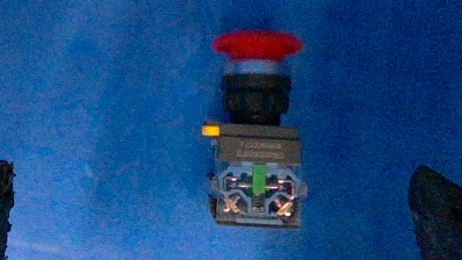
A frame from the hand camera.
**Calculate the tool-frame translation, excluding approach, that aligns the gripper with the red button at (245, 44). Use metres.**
The gripper should go 0.026 m to the right and 0.028 m down.

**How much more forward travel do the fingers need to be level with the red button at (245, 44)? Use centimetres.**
About 12.2 cm along the axis.

